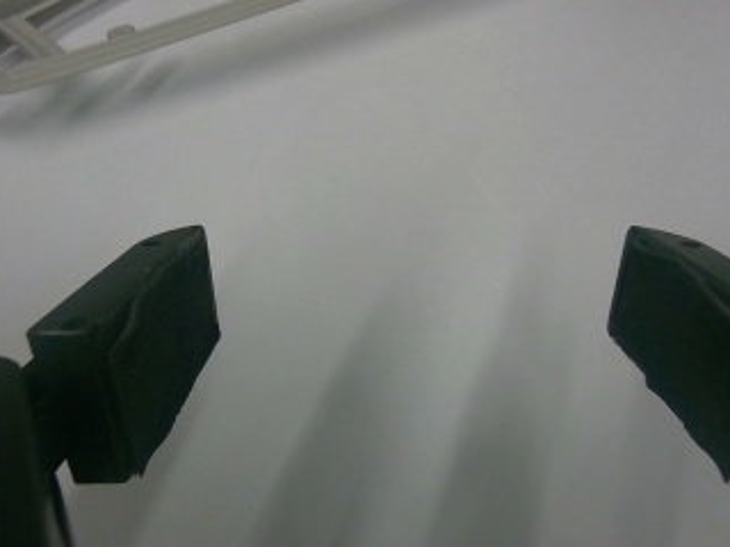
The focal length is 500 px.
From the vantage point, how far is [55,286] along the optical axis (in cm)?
15.5

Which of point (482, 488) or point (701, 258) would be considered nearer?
point (701, 258)

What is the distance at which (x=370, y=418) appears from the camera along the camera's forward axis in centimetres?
12.9

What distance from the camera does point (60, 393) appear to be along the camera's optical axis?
0.067 m

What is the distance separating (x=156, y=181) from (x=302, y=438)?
10.5 cm

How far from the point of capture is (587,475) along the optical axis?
0.392ft

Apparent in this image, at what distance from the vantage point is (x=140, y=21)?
22.5 centimetres

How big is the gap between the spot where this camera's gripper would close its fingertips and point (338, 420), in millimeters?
46

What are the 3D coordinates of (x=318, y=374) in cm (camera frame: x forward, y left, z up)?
(13.6, 1.3, -2.8)

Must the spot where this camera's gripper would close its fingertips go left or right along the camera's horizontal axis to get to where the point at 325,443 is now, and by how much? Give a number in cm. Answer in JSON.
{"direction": "left", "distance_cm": 2.4}

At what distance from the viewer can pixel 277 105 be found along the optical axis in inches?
7.54

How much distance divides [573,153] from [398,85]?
7.2 centimetres

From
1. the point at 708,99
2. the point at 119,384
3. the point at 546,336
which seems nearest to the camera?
the point at 119,384

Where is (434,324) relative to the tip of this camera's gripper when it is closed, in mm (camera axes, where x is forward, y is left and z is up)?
(30, -6, -13)

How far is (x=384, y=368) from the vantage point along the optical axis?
5.35 inches

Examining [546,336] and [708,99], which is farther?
[708,99]

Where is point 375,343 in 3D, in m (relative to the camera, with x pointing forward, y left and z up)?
(0.140, -0.003, -0.020)

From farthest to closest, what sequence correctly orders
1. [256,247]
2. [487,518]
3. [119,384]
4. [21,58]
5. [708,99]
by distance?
[21,58]
[708,99]
[256,247]
[487,518]
[119,384]

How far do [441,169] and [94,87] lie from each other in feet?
0.476

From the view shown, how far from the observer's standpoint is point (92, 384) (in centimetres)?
6.7

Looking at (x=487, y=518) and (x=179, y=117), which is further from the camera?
(x=179, y=117)

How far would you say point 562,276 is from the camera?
0.482 ft

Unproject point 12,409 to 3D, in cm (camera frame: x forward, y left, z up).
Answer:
(6.1, 4.2, -1.6)

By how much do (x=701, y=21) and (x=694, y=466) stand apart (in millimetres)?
192

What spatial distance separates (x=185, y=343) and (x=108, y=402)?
23mm

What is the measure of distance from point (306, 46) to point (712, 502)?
208mm

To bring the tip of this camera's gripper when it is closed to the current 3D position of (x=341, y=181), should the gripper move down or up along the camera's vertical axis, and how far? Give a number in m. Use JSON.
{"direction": "up", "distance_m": 0.034}
